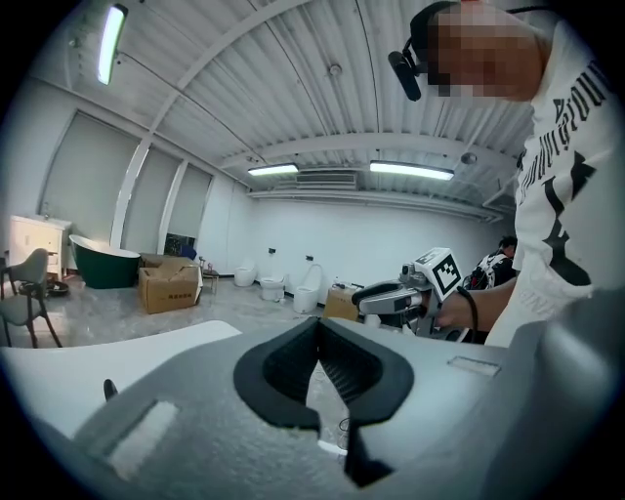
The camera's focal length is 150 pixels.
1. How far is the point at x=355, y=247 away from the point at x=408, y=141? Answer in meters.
approx 2.304 meters
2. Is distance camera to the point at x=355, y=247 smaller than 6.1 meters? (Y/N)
Y
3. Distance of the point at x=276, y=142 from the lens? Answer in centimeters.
Close to 225.2 centimeters.
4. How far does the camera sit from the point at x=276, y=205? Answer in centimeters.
I'd estimate 420.6 centimeters.
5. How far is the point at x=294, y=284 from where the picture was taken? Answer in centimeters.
Roughly 370.4 centimeters from the viewpoint.
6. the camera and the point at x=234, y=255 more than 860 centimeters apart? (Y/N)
N
